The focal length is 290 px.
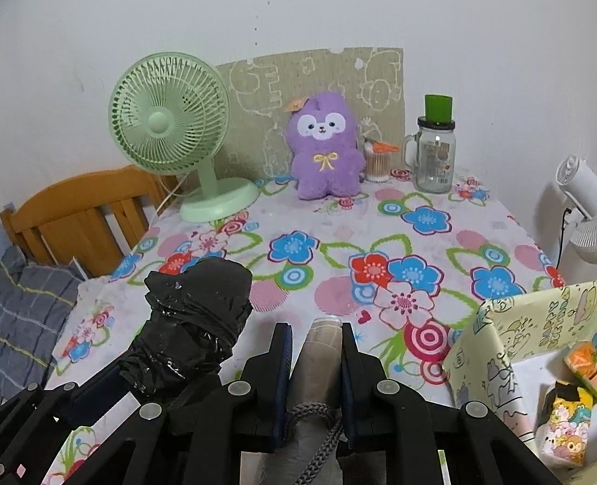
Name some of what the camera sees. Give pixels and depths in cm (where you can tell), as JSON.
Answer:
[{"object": "braided cord", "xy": [318, 460]}, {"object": "table", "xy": [493, 247], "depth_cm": 35.5}, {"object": "box", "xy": [562, 308]}, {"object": "grey roll", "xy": [321, 351], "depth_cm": 9.7}]

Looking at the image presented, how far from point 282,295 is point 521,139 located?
69.7 centimetres

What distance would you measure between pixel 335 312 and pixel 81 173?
0.836 m

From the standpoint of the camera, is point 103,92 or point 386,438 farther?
point 103,92

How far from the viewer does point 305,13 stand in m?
0.458

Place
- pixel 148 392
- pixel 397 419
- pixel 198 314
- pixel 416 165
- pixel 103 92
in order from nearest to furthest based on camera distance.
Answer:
pixel 397 419 < pixel 148 392 < pixel 198 314 < pixel 416 165 < pixel 103 92

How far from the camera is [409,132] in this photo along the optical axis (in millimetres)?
585

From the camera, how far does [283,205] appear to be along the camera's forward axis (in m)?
0.540

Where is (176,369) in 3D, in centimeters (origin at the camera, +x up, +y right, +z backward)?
(-5.3, -5.3, -10.7)

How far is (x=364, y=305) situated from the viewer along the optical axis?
1.019 ft

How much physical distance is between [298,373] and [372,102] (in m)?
0.604

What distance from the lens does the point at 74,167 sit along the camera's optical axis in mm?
662

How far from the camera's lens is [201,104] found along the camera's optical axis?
1.267 ft

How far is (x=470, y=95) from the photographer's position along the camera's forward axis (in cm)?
51.0

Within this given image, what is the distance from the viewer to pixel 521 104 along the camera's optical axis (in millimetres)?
489

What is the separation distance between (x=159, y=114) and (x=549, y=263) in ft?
2.048

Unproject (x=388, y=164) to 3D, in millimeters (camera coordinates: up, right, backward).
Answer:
(162, 183, -559)

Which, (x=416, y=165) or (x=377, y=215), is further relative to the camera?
(x=416, y=165)
